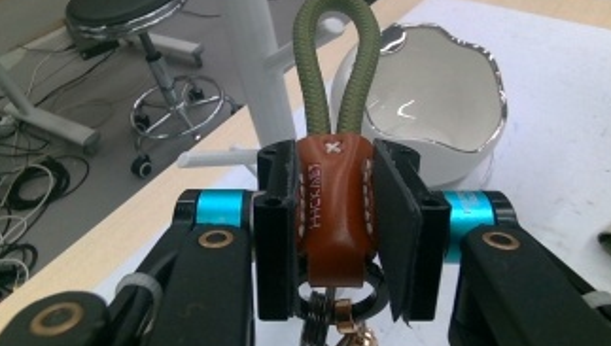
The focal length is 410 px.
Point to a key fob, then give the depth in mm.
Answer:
(333, 195), 89 mm

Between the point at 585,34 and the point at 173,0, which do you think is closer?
the point at 585,34

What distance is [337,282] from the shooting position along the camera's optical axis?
8.5 cm

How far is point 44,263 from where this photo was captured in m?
1.088

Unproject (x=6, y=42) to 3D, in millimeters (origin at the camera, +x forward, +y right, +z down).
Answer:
(1413, -1049, -458)

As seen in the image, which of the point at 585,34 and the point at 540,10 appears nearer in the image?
the point at 585,34

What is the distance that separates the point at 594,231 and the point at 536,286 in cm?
31.1

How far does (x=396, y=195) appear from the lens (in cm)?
8.1

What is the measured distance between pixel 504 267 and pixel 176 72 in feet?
5.638

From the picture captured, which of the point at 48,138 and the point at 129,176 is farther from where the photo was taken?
the point at 48,138

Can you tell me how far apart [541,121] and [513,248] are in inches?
15.11

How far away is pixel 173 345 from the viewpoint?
0.050 metres

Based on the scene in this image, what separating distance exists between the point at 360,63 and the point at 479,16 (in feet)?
1.640

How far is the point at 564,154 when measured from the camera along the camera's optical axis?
0.365 metres

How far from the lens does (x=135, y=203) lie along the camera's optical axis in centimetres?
39.6

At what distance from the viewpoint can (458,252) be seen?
0.267 feet

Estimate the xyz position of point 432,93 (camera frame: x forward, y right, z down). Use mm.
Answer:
(333, 102, -64)

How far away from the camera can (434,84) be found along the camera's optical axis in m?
0.334
